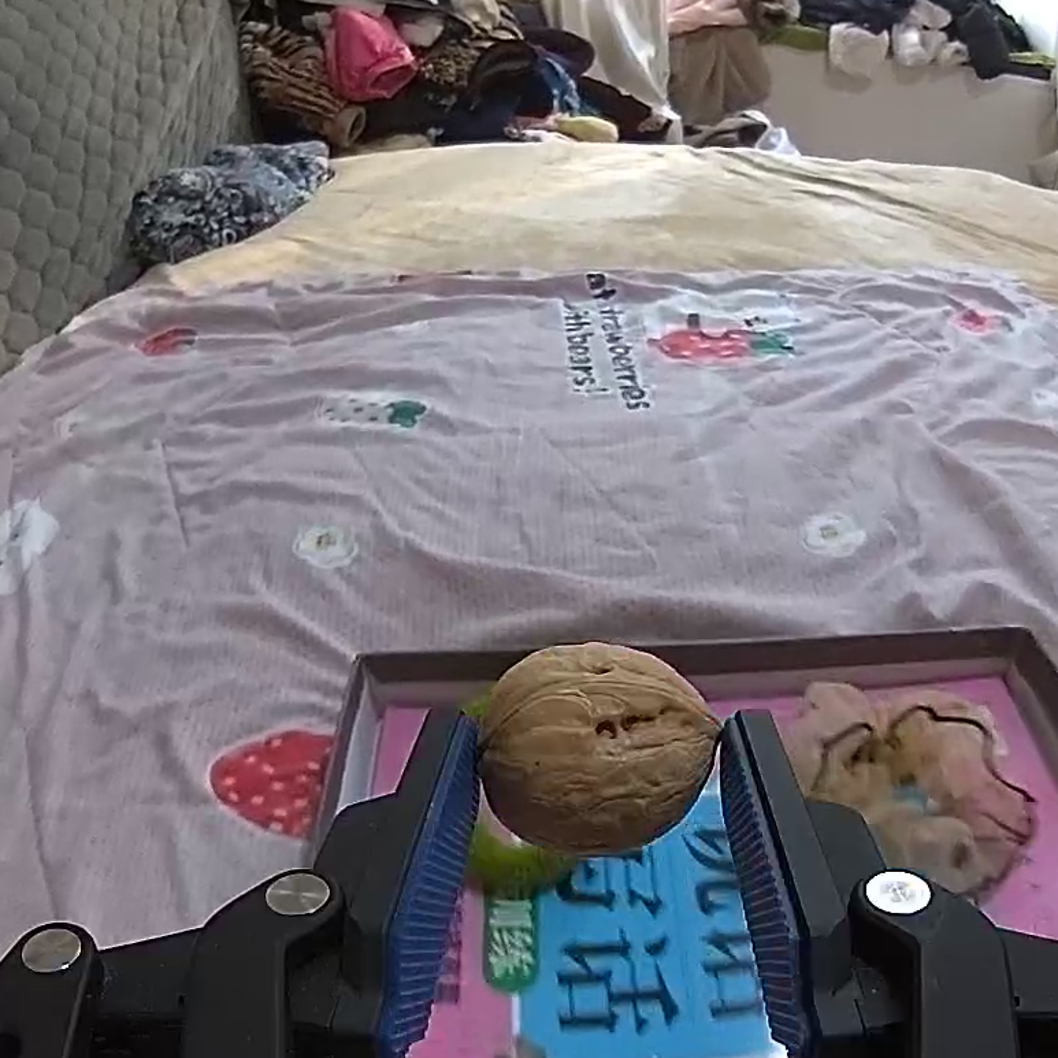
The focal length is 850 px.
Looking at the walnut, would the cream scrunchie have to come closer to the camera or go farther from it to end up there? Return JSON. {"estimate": "closer"}
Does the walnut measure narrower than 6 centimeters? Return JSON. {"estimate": true}
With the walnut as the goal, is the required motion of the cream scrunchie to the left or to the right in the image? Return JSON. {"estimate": "left"}
